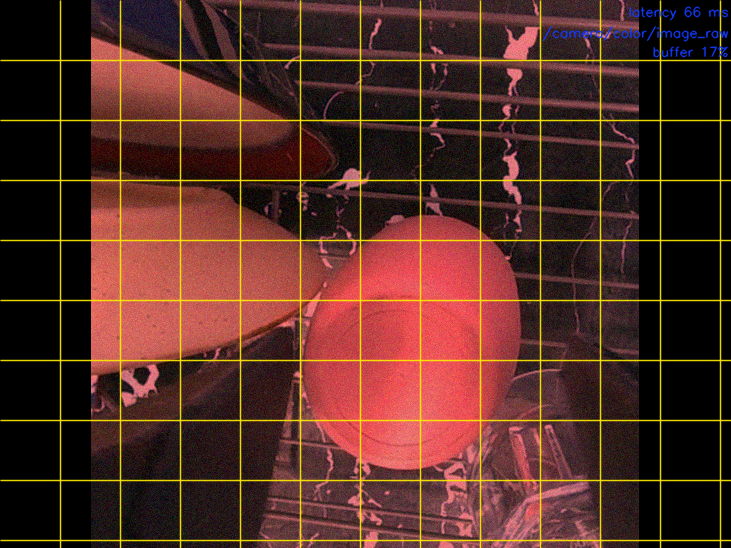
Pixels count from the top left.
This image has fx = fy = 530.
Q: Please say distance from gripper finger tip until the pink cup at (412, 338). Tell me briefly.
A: The gap from the gripper tips to the pink cup at (412, 338) is around 1.6 centimeters.
